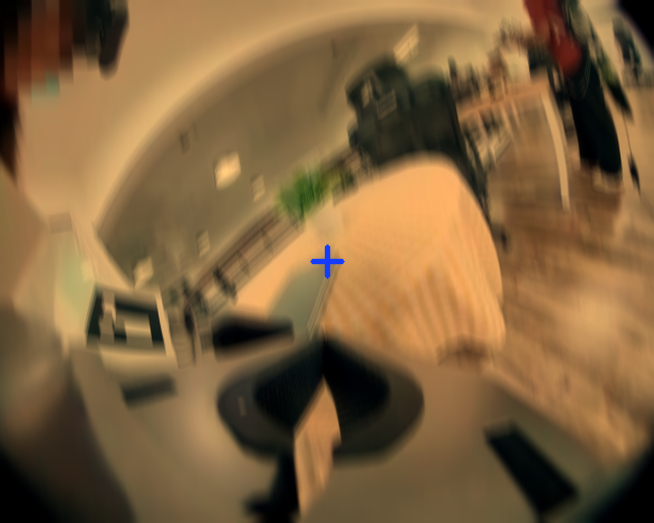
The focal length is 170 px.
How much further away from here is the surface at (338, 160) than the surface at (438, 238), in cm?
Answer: It's 98 centimeters farther away.
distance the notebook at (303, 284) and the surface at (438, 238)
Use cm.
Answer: Best guess: 24 centimeters.
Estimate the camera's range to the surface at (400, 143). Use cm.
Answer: That's 65 centimeters.
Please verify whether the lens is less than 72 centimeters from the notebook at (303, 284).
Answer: yes
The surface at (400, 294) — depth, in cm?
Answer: Estimated at 17 centimeters.
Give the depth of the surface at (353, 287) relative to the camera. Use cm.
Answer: Somewhere near 23 centimeters.
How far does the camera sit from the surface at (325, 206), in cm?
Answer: Somewhere near 42 centimeters.
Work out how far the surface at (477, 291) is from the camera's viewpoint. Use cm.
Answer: It's about 19 centimeters away.
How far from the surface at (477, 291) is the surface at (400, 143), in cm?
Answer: About 77 centimeters.
